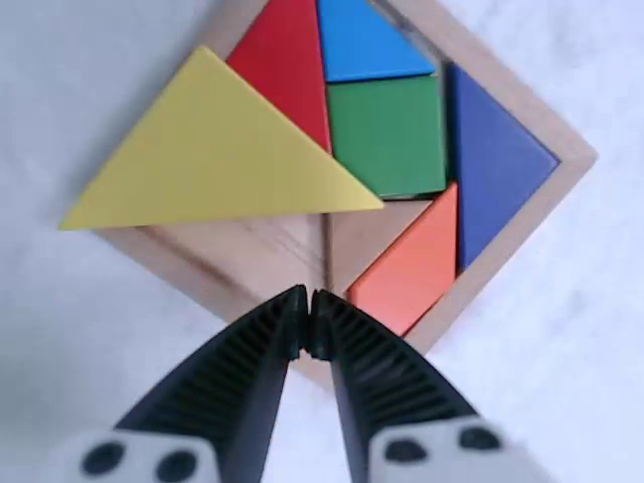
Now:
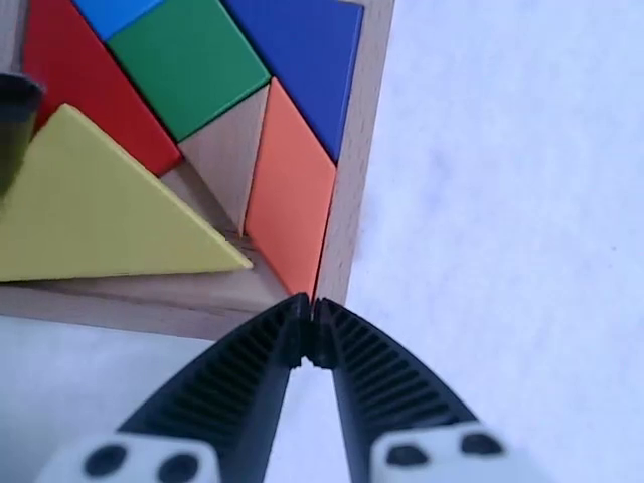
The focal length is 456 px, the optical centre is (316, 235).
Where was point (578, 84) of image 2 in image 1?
out of view
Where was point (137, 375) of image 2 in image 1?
hidden
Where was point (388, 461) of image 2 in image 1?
on the gripper
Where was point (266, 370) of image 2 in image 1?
on the gripper
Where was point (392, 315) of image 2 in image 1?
hidden
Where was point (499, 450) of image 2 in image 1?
on the gripper
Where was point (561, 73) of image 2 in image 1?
out of view
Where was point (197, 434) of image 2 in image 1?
on the gripper
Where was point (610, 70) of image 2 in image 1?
out of view
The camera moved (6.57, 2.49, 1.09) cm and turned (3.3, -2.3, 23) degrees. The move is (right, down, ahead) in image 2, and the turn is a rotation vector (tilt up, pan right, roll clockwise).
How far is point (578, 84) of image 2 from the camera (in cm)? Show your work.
Match in image 1: out of view, so can't triangulate
Depth by eye: about 16.7 cm
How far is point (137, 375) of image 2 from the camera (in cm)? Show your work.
Match in image 1: hidden, so can't triangulate
Depth by eye: about 16.1 cm
